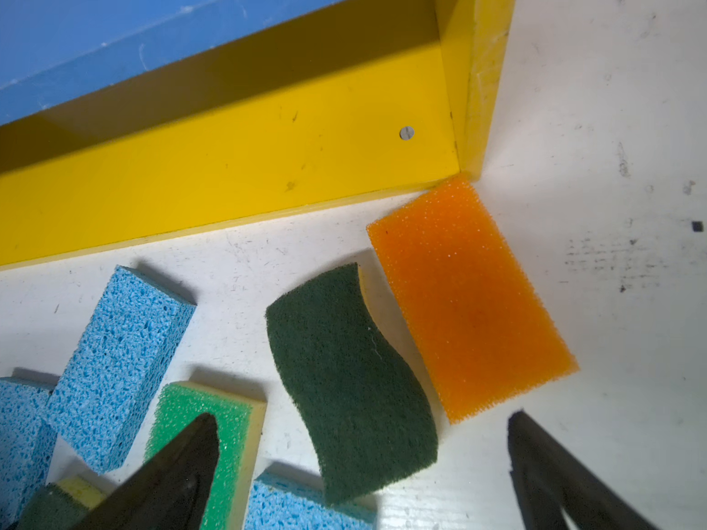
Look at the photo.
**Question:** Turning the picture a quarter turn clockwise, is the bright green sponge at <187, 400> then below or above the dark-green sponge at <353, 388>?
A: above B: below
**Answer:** A

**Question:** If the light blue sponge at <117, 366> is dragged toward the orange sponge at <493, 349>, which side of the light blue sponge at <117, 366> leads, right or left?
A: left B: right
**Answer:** B

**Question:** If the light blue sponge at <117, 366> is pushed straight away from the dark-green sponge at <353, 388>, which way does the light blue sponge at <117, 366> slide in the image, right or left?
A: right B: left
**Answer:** B

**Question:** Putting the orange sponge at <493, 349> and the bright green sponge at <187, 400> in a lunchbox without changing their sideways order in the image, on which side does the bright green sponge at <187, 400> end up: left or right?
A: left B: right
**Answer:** A

